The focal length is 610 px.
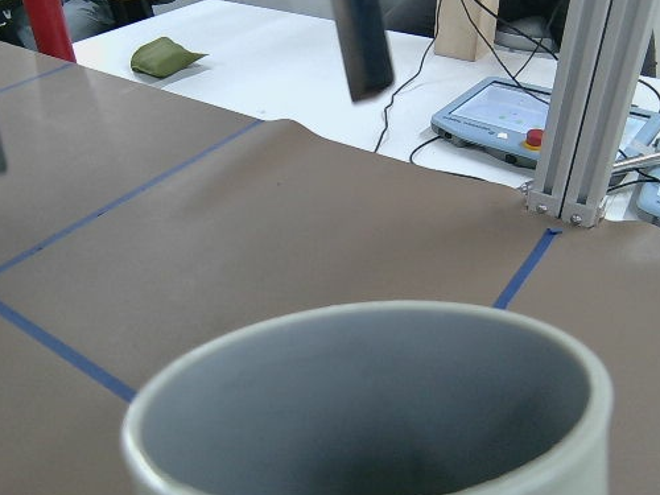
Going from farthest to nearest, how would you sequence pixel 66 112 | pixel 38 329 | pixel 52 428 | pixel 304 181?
1. pixel 66 112
2. pixel 304 181
3. pixel 38 329
4. pixel 52 428

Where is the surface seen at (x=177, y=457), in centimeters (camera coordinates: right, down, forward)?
(-3.5, 4.8, 14.0)

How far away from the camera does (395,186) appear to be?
0.66 metres

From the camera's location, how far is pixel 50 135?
2.566ft

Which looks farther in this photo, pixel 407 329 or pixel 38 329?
pixel 38 329

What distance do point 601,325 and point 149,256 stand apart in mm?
393

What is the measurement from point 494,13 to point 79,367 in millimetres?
1079

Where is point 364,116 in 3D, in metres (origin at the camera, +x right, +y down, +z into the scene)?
(0.060, -0.224, 1.046)

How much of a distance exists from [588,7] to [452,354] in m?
0.42

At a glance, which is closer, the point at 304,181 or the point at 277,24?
the point at 304,181

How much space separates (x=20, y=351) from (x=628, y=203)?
0.72 m

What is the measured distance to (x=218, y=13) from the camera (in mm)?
1564

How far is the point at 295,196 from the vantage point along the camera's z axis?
2.115 feet

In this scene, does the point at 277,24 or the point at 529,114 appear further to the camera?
the point at 277,24

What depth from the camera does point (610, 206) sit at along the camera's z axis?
80.0cm

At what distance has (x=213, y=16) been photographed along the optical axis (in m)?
1.55

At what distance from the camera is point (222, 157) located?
0.72m

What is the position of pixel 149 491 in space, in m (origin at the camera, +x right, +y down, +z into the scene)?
(-0.033, 0.044, 0.111)

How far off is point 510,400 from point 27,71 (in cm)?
102.1

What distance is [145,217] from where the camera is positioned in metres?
0.62

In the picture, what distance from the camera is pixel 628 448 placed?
388 millimetres

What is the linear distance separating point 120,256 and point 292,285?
169 mm

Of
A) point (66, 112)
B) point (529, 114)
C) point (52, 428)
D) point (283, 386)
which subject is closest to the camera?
point (283, 386)
